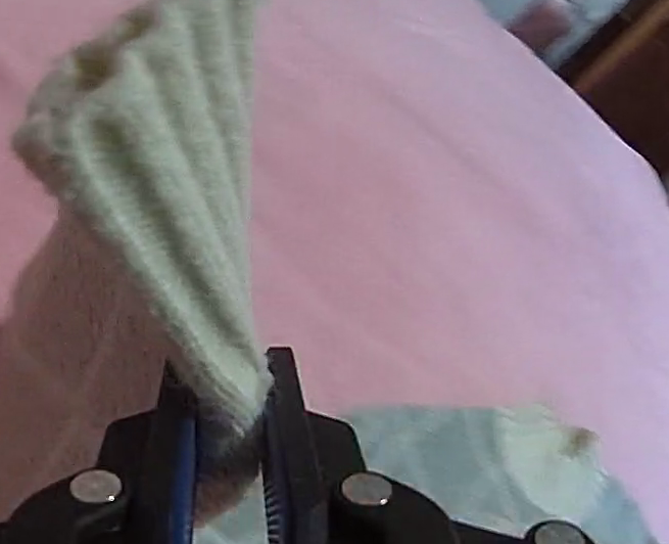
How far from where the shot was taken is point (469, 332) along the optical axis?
51.4cm

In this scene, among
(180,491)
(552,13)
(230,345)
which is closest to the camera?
(180,491)

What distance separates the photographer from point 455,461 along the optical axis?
403mm

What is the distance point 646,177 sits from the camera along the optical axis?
1.485 m

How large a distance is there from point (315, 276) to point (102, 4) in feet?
0.853

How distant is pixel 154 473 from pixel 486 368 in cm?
44.8

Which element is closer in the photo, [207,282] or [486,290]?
[207,282]

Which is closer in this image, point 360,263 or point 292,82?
point 360,263

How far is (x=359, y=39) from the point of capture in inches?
28.24

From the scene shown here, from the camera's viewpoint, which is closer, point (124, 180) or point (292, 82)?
point (124, 180)

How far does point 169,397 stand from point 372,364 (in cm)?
31.7

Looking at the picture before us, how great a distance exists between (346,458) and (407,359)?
349 millimetres

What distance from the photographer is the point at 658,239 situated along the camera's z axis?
47.92 inches

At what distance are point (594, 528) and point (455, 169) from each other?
0.396 meters

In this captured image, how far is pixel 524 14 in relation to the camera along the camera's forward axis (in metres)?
1.972

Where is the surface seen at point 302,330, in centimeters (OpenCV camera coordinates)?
(-1.9, 3.6, 38.2)

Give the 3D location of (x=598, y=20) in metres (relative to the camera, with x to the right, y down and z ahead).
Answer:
(1.002, -0.872, 2.031)

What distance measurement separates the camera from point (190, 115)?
10.3 cm

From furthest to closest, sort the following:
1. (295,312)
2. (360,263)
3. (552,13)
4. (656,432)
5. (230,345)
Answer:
(552,13), (656,432), (360,263), (295,312), (230,345)

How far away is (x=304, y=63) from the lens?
0.582m

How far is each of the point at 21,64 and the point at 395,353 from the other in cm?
31.0

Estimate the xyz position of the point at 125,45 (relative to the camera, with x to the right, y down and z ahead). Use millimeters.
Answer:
(-35, -39, 99)

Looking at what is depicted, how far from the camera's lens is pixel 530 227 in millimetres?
737
